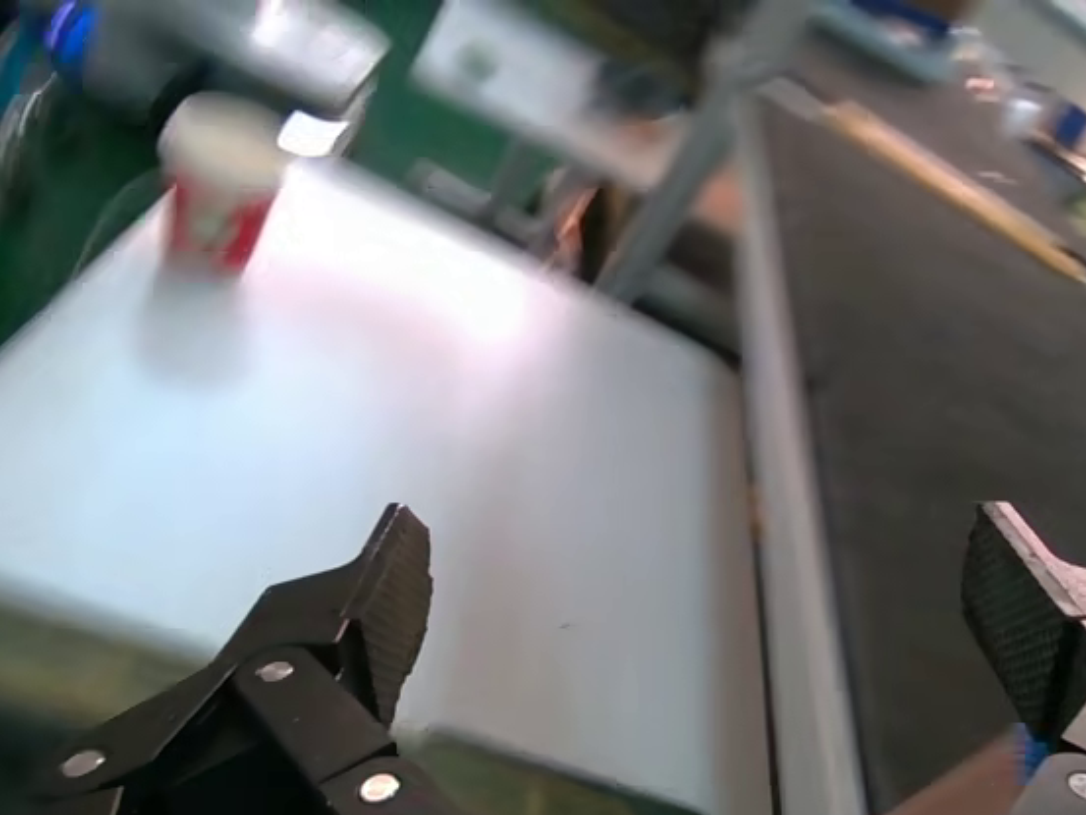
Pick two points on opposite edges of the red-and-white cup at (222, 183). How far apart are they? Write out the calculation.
Physical span ≈ 7.6 cm
Opposite edges: (170, 186), (281, 180)
Span in pixels = √((281 - 170)² + (186 - 180)²) = 111 px
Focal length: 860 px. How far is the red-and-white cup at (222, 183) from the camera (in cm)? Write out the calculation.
Distance from the camera = focal length · physical span / span in pixels = 860 · 7.6 / 111 = 58.9 cm
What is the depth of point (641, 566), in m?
0.680
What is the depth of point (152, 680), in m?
0.399
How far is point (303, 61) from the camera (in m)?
1.821
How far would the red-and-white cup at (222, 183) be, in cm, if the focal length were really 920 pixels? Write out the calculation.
Distance from the camera = focal length · physical span / span in pixels = 920 · 7.6 / 111 = 63.0 cm
